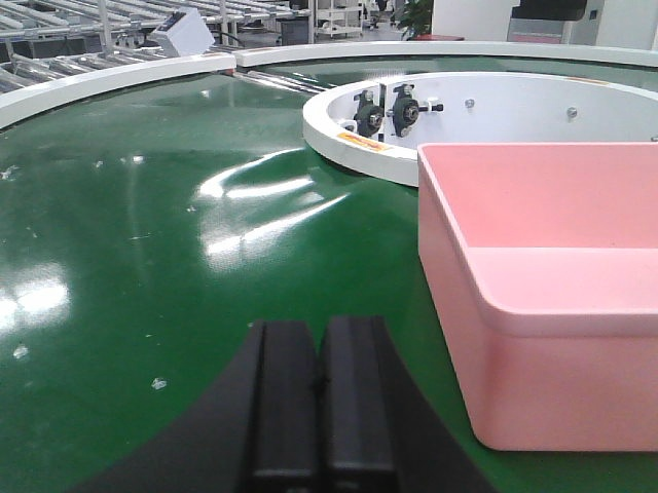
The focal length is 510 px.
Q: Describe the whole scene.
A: A glossy green surface reflecting bright lights fills much of the view, with a pink open-topped bin on the right and dark gripper fingers at the bottom. Curved white rails border the green area, and two dark fittings are mounted on the rail behind the bin. Farther back are rows of metal rollers and some other equipment in a bright indoor space.
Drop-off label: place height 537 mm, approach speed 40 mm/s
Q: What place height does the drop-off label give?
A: 537 mm
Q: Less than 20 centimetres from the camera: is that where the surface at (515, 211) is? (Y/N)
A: N
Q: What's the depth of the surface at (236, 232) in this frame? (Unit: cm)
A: ~51.8 centimetres
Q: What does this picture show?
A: It shows a shiny green surface with an open pink bin on it, seen from just behind a dark gripper, with white curved rails and other equipment in the background.
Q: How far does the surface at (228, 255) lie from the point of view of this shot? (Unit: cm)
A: ~47.5 centimetres
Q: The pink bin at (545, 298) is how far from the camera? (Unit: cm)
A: ~39.9 centimetres
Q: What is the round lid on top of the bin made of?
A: There's no lid; the bin is open.
